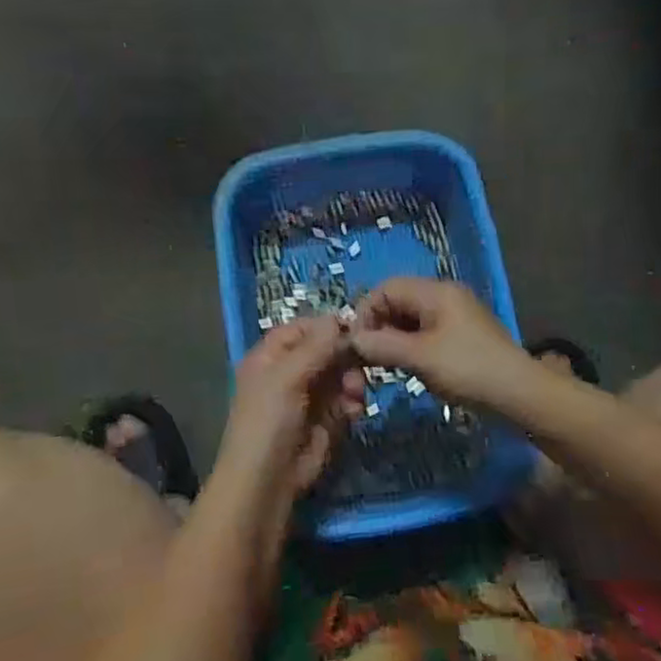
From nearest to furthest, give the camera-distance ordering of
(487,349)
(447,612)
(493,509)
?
(487,349), (447,612), (493,509)

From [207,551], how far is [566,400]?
22.6 centimetres

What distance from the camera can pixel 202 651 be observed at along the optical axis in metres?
0.38

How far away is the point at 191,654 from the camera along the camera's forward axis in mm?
381

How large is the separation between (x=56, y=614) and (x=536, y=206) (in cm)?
65.0

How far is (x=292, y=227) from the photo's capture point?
57.7cm

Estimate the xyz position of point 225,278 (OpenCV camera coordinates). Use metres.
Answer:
(-0.075, -0.038, 0.509)

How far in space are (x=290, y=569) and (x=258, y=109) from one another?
2.313ft

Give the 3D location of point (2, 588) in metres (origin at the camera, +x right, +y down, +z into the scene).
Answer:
(-0.162, 0.129, 0.354)

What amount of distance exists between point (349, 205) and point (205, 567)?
31.5cm

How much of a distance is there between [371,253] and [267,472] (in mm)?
234

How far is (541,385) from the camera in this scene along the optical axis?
40.2 cm

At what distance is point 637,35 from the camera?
0.63m

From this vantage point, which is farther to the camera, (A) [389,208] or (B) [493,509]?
(A) [389,208]

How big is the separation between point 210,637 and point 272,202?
1.098ft

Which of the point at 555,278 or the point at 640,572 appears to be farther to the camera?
the point at 555,278

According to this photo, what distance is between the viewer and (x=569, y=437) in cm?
39.7

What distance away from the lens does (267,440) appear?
1.356 ft

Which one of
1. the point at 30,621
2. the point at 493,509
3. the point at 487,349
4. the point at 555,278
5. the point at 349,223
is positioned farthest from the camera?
the point at 555,278

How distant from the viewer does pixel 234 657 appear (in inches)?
15.33

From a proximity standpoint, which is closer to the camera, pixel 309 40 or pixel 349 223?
pixel 349 223

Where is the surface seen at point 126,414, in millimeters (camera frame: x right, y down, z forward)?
(-223, 93, 775)

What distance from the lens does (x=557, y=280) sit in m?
0.74
